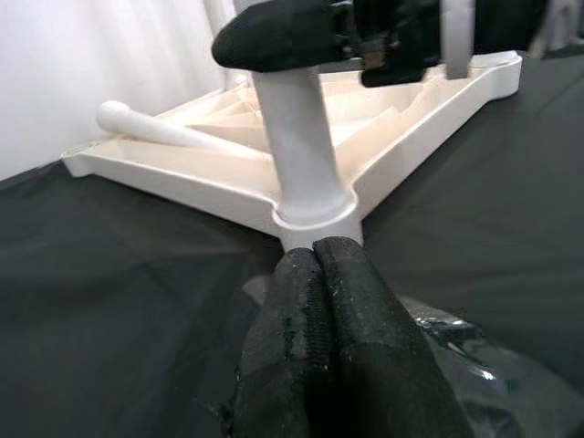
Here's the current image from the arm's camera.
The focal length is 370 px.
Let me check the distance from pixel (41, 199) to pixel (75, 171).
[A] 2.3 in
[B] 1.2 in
A
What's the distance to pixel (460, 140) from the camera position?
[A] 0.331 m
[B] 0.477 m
A
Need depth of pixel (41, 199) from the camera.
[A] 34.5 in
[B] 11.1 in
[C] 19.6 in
C
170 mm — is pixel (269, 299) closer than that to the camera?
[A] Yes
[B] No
A
